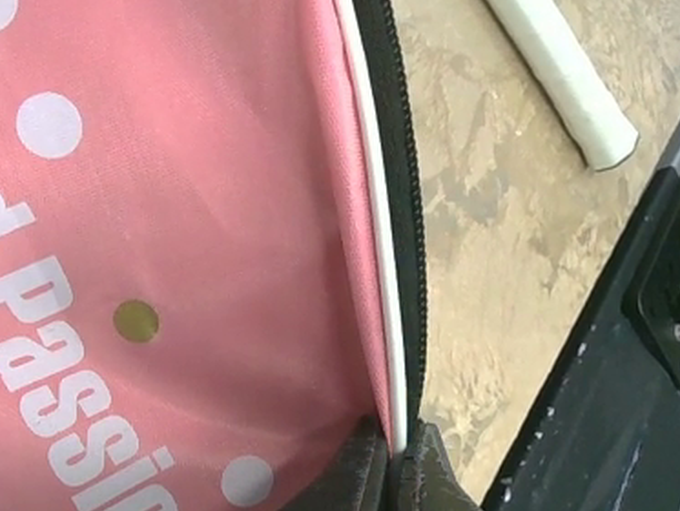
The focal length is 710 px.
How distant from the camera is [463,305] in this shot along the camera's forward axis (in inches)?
11.23

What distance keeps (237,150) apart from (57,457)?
0.068 meters

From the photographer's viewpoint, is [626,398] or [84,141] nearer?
[84,141]

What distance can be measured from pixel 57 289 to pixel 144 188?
0.025m

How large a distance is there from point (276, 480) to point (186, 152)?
2.61 inches

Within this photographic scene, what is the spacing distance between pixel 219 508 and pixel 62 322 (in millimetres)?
47

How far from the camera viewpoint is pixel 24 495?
0.464ft

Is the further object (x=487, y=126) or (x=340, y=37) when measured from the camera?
(x=487, y=126)

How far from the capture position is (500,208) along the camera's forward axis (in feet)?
1.032

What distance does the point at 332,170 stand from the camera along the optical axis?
4.99 inches

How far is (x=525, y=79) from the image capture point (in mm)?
350

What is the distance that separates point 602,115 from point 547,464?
17.5 cm

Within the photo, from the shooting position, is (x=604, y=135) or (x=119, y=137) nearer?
(x=119, y=137)

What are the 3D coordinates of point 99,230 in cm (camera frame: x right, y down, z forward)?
(-4.5, -0.4, 14.2)

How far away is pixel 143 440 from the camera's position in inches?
5.67

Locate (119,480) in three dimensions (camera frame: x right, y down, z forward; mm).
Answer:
(-43, 44, 143)

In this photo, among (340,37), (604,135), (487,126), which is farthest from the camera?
(604,135)

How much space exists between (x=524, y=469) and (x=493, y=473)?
0.016 metres

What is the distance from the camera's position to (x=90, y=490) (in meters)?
0.142

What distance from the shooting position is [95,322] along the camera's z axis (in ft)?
0.472

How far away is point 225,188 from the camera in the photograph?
0.140 metres

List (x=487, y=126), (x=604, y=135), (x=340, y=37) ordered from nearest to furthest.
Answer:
(x=340, y=37), (x=487, y=126), (x=604, y=135)

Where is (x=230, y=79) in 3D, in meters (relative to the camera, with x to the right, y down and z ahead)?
(-0.019, -0.032, 0.137)
